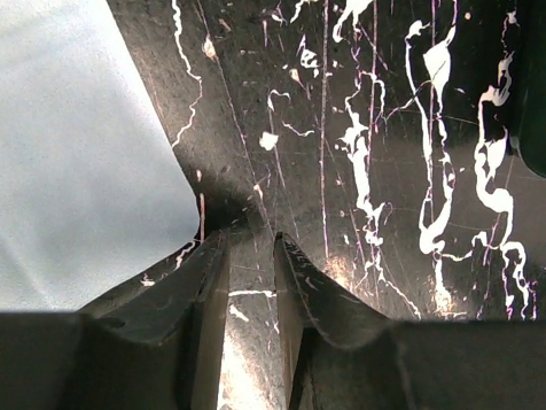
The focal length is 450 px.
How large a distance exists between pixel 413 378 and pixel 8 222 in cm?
11.5

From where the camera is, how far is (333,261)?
0.18 meters

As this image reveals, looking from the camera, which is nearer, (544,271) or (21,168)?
(21,168)

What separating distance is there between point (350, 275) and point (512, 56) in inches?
4.74

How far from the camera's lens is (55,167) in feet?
0.39

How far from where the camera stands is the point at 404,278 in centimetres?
20.9

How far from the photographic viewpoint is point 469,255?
22.9 centimetres

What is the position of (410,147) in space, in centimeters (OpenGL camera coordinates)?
(5.6, 2.4, -18.4)

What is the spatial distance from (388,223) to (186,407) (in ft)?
0.45

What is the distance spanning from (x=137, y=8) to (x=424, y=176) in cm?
13.4

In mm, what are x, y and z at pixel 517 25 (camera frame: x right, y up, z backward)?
(106, 78, -193)

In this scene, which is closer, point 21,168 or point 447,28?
point 21,168

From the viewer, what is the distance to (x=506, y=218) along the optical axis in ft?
0.77

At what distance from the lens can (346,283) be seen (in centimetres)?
19.1

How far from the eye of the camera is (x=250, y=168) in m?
0.15

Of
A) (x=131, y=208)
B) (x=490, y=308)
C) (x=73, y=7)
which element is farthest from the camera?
(x=490, y=308)

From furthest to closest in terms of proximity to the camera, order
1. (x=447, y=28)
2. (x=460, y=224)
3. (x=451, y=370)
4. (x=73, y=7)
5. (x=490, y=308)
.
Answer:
(x=490, y=308), (x=460, y=224), (x=447, y=28), (x=73, y=7), (x=451, y=370)

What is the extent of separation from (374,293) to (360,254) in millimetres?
23

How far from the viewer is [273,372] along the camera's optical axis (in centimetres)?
18.6

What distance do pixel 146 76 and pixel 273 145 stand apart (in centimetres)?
4.8

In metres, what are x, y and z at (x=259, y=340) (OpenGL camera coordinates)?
(-0.005, -0.053, -0.176)

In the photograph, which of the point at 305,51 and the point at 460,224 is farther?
the point at 460,224

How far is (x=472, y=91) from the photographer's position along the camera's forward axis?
19.2 cm
